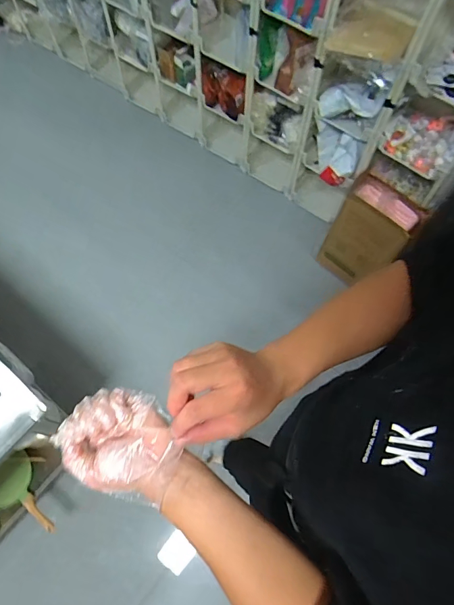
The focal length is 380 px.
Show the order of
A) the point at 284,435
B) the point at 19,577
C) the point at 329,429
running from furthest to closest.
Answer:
the point at 19,577, the point at 284,435, the point at 329,429

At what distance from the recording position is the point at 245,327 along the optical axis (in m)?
2.342

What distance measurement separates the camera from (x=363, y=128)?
1.553 meters

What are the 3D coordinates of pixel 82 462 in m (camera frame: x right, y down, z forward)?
(-0.141, 0.158, 0.351)

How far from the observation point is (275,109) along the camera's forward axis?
1762mm

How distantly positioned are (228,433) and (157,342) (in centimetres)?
189.6

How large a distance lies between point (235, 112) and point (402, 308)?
1631mm

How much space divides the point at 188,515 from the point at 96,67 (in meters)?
2.486

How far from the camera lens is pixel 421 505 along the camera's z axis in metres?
0.251

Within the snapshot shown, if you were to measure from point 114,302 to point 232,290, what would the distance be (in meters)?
0.688

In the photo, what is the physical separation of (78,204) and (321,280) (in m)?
1.440

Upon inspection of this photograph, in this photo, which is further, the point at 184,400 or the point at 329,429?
the point at 329,429

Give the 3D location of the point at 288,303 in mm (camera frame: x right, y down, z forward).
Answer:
(365, 22, 2364)

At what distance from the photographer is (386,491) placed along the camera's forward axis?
28.6 centimetres

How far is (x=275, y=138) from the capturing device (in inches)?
73.70

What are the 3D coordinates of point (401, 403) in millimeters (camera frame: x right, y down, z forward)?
(147, 88, 327)

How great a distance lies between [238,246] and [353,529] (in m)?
1.938

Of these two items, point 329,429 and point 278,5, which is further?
point 278,5

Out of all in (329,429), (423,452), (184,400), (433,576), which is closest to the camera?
(433,576)

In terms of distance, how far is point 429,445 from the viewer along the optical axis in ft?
0.898

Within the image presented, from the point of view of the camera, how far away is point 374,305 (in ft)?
1.516

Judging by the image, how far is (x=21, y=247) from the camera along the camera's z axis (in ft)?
6.402

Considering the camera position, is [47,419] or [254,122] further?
[254,122]
